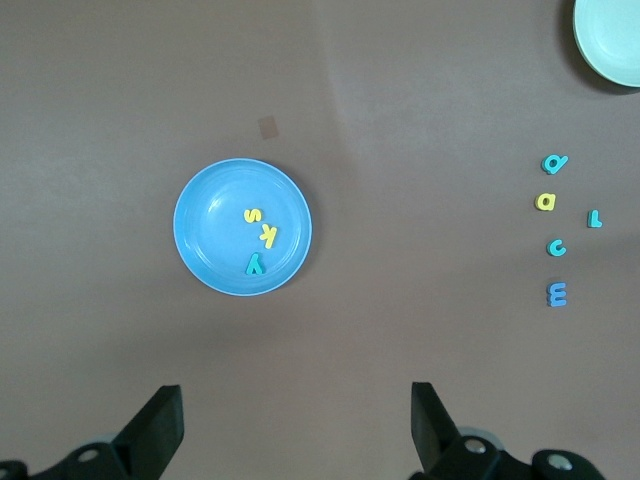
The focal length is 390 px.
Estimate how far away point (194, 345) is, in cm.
60.7
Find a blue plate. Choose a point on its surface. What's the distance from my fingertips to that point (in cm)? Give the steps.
Where the fingertips would meet: pixel (298, 390), depth ≈ 16.4 cm
Blue plate: pixel (223, 250), depth ≈ 57.7 cm
Forward = object depth − fingertip depth = 57.7 − 16.4 = 41.3 cm
Right of the fingertips ≈ -13.8 cm
Down from the fingertips ≈ -5.3 cm
Straight-line distance = √(forward² + right² + down²) = √(41.3² + (-13.8)² + (-5.3)²) = 43.9 cm
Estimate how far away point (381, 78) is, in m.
0.544
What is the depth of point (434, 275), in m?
0.588
